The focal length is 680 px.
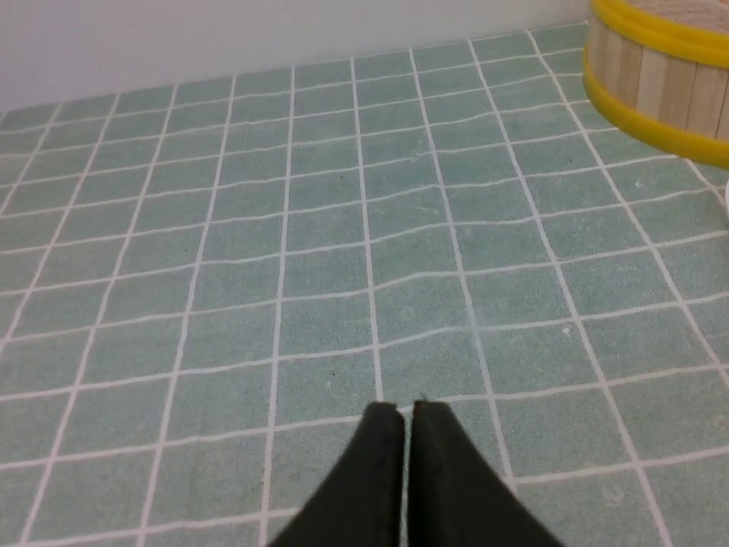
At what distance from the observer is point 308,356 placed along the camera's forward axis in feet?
1.061

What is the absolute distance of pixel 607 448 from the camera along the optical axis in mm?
262

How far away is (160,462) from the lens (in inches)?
11.45

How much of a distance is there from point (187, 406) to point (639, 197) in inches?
10.31

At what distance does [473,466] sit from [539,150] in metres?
0.364

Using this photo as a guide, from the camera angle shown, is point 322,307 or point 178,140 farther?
point 178,140

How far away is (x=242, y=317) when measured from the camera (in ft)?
1.150

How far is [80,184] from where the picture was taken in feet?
1.558

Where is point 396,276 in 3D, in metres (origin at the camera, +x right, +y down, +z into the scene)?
(0.017, 0.001, 0.356)

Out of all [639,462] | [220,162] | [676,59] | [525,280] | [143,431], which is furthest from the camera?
[220,162]

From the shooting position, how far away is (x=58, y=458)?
301mm

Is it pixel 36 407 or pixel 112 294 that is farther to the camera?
pixel 112 294

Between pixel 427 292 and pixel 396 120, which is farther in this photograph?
pixel 396 120

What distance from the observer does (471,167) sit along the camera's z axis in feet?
1.387

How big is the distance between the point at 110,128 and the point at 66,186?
0.246 feet

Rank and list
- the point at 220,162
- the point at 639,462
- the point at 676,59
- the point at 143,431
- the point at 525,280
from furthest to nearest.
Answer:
the point at 220,162, the point at 676,59, the point at 525,280, the point at 143,431, the point at 639,462

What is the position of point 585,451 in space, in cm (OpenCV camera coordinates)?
(8.6, 6.9, 26.3)

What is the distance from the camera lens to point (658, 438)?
262mm

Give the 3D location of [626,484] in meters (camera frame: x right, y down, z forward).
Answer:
(0.097, 0.078, 0.251)

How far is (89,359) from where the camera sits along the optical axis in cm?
34.4

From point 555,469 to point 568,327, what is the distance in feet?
0.249

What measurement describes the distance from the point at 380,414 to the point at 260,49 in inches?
19.80

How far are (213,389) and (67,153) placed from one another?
0.280 metres
